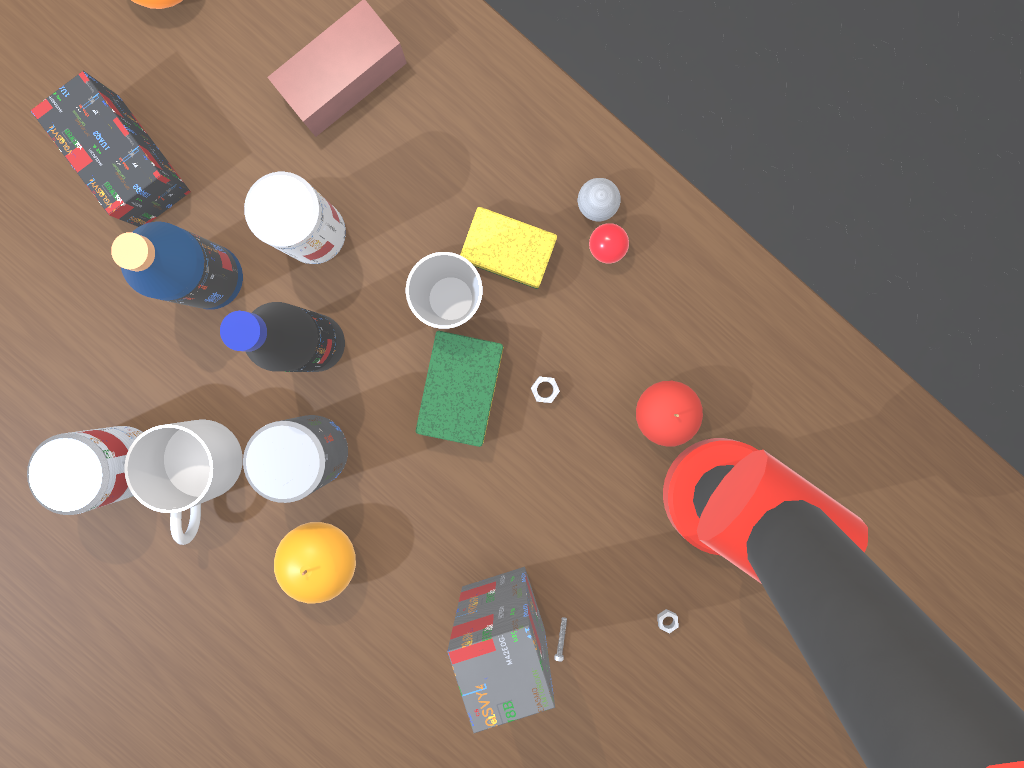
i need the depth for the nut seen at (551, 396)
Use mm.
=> 812 millimetres
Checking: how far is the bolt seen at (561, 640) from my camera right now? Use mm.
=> 821 millimetres
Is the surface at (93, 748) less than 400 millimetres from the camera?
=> no
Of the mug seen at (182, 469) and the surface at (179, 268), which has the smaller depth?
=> the surface at (179, 268)
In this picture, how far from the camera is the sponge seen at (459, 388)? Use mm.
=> 789 millimetres
